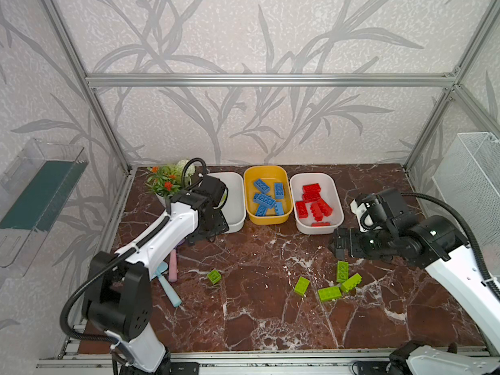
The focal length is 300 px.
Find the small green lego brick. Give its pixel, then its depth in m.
(302, 284), 0.899 m
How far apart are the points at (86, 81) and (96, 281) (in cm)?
76.6
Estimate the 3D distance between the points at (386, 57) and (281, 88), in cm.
34.0
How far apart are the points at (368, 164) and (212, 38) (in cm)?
79.2
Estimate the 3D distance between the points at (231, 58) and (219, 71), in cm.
5.8
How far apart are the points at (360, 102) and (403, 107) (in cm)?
16.0
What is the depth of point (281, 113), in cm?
108.9
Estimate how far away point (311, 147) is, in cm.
121.5
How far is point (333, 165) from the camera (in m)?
1.246
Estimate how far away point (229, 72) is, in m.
0.963
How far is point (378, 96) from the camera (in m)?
1.037
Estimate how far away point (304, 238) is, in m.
1.018
